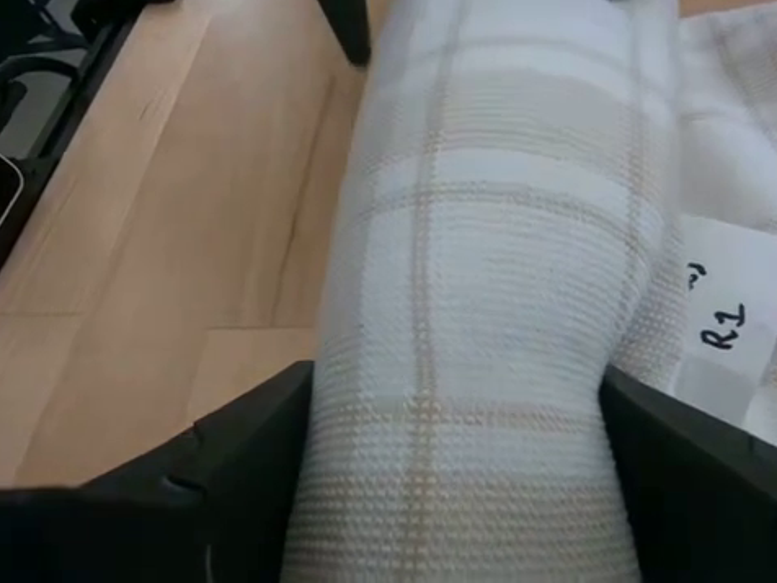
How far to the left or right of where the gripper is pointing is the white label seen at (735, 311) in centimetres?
7.3 cm right
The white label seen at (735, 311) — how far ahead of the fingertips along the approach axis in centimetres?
2.6 cm
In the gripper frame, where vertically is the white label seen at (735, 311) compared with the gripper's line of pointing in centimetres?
0.5 cm up
